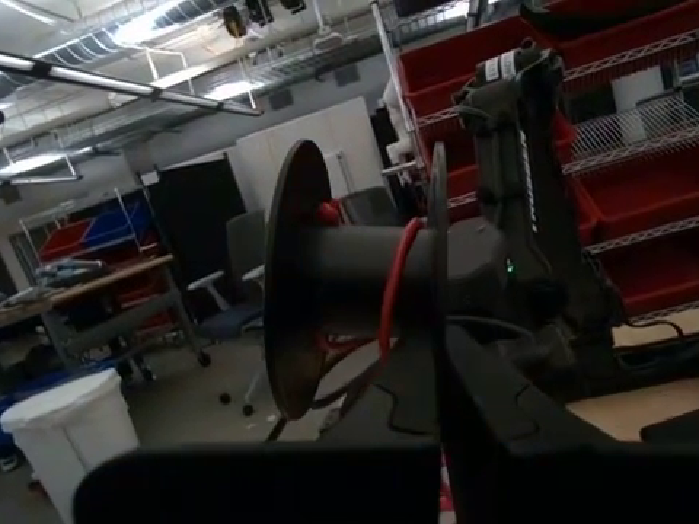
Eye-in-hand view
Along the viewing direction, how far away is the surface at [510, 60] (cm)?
44.2
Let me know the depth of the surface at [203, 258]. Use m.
3.904
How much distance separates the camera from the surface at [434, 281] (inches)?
4.3
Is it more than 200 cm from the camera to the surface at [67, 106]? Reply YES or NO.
YES
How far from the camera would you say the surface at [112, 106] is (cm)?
513.6
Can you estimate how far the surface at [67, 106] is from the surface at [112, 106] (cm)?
44.8
